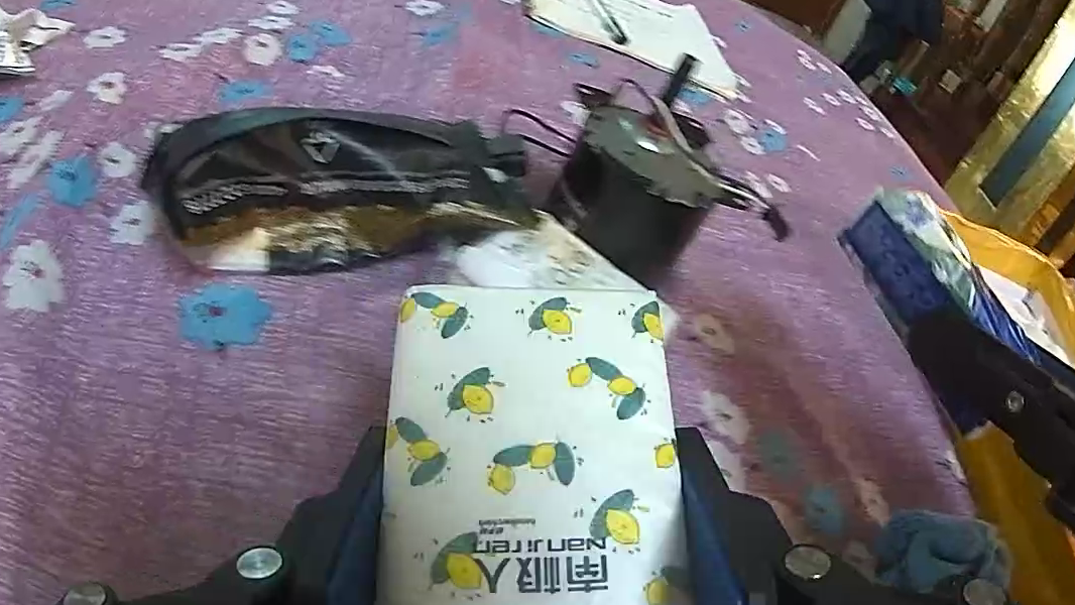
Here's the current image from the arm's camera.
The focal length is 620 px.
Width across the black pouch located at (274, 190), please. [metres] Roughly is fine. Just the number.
0.05
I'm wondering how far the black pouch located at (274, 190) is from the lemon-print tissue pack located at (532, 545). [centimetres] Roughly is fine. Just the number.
13
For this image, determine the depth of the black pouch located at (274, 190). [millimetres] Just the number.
175
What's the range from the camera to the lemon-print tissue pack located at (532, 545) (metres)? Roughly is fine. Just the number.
0.09
